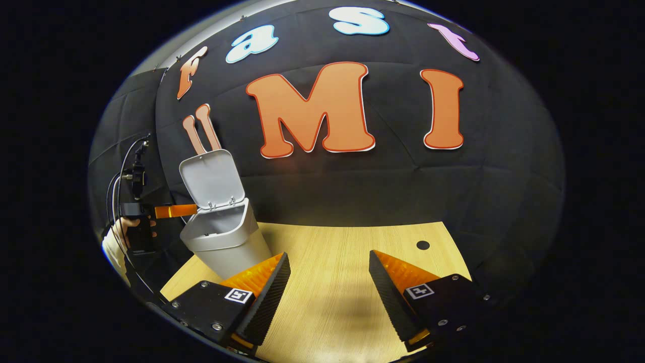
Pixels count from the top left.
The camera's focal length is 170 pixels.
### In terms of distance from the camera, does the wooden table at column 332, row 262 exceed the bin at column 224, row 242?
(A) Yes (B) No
A

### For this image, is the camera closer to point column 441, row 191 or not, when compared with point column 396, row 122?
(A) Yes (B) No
B

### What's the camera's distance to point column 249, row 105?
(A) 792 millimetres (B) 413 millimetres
B

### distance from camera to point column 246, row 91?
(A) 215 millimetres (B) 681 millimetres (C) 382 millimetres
C

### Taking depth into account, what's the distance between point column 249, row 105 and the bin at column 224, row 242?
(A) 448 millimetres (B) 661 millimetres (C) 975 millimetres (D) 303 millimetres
A

